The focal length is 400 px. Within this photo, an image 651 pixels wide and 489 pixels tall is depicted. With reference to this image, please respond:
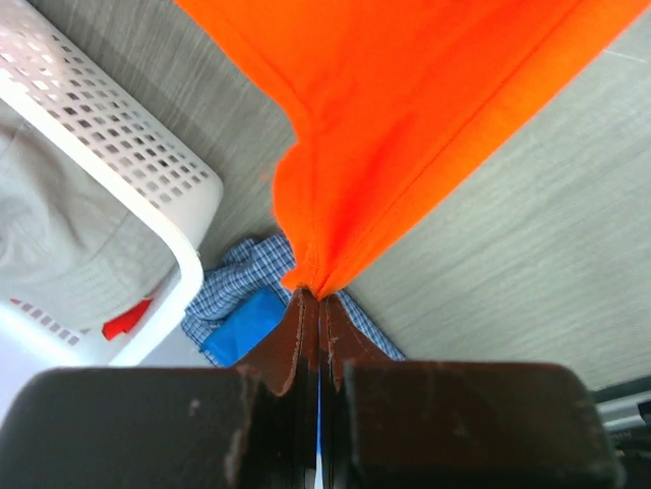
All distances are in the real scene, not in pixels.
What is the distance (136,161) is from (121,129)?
29 mm

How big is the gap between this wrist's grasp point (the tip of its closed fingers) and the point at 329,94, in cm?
14.8

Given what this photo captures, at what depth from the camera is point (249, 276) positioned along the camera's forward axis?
31.2 centimetres

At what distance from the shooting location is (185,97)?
0.29m

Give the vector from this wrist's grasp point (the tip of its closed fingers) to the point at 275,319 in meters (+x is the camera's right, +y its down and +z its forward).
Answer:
(-0.035, 0.035, 0.146)

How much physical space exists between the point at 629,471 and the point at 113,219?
1.429 ft

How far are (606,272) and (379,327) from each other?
17.8 centimetres

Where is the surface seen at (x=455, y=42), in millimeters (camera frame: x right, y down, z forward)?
(68, -107, 208)

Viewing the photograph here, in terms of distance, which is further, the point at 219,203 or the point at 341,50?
the point at 219,203

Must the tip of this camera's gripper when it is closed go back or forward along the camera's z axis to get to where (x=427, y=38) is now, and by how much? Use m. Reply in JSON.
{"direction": "forward", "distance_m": 0.065}

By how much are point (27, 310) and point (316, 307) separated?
378 millimetres

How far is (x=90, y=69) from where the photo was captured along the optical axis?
27.9cm

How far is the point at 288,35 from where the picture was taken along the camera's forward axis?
24.1cm

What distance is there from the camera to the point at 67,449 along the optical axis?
1.16 inches

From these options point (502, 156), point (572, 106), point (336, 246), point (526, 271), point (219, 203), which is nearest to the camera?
point (336, 246)

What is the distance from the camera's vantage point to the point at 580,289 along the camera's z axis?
0.28 meters

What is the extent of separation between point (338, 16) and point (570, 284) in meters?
0.23

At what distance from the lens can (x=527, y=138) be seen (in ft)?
0.77

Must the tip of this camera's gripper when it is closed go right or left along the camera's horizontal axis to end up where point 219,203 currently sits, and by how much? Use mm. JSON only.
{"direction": "left", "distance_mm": 80}

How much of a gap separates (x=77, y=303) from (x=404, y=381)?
13.36 inches

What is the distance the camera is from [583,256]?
0.26m

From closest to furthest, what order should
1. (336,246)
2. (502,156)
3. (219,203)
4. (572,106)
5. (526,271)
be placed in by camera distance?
(336,246)
(572,106)
(502,156)
(526,271)
(219,203)

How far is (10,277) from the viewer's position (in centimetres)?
28.7

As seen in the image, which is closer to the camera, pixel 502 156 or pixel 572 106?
pixel 572 106

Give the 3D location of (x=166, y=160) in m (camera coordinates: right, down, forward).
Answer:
(-0.110, -0.059, 0.274)

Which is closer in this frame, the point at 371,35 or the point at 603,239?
the point at 371,35

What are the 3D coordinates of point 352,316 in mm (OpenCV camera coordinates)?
(21, 57, 331)
